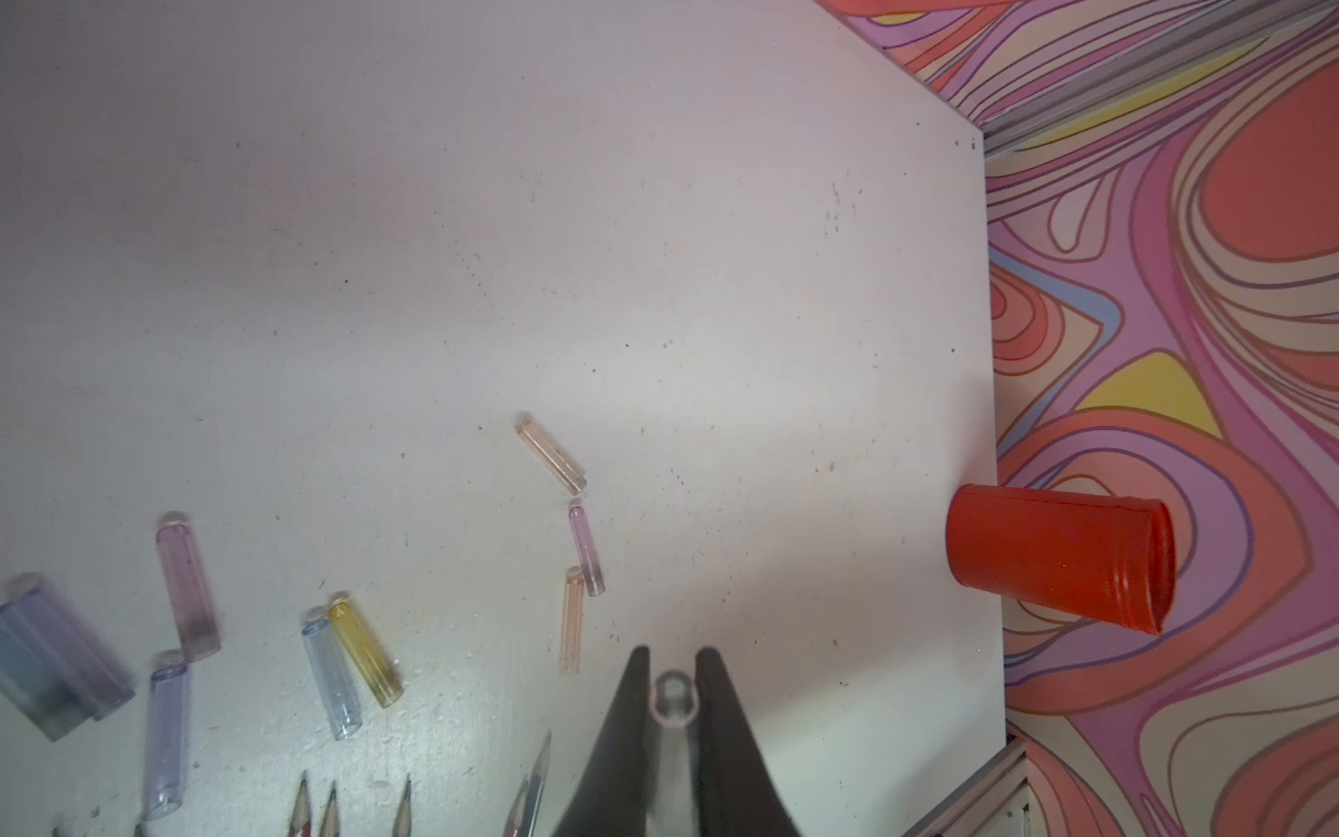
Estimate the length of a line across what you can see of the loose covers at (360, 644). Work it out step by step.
True size ≈ 5.2 cm
Endpoints: (331, 601), (397, 699)
Size in pixels = √((397 - 331)² + (699 - 601)²) = 118 px
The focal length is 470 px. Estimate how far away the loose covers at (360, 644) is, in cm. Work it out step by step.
Depth = focal length · true size / size in pixels = 470 · 5.2 / 118 = 20.7 cm
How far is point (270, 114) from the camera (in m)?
0.198
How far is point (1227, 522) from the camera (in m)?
0.448
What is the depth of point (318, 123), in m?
0.207
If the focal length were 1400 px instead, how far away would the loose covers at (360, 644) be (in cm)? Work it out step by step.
Depth = focal length · true size / size in pixels = 1400 · 5.2 / 118 = 61.7 cm
